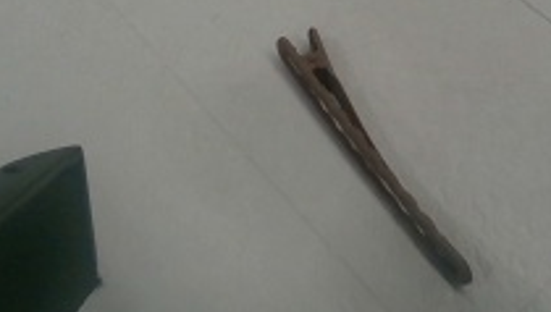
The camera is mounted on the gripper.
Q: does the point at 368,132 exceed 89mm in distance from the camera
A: yes
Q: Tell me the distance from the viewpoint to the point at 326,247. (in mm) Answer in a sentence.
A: The point at 326,247 sits 149mm from the camera.
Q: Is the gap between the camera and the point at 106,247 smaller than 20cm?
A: yes
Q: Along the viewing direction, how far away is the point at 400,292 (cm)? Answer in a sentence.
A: The point at 400,292 sits 14.1cm from the camera.
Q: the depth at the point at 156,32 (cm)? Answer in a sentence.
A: In camera coordinates, the point at 156,32 has a depth of 18.0cm.
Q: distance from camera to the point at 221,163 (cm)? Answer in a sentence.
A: Seen from the camera, the point at 221,163 lies at a depth of 16.1cm.
